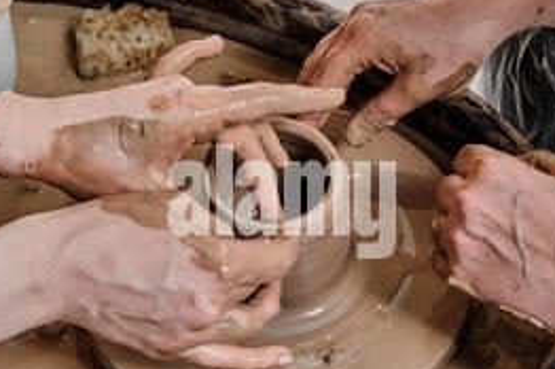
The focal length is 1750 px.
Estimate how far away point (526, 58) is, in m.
1.301
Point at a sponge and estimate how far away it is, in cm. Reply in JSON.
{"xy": [121, 41], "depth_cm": 128.6}
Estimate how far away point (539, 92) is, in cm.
130.5
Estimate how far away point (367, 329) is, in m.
1.152
